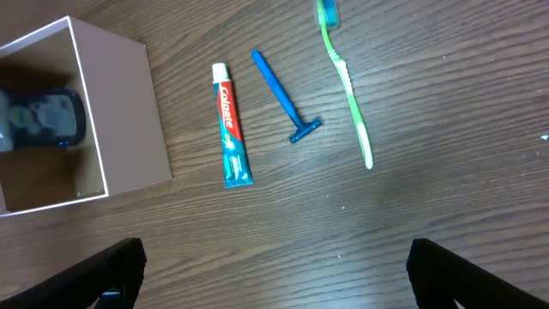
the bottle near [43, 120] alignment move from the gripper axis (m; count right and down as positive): [-0.30, 0.04]
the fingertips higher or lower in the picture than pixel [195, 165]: lower
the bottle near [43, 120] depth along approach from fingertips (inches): 10
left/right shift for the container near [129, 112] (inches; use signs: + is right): -7
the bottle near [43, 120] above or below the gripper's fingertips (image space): above
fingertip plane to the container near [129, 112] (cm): 24
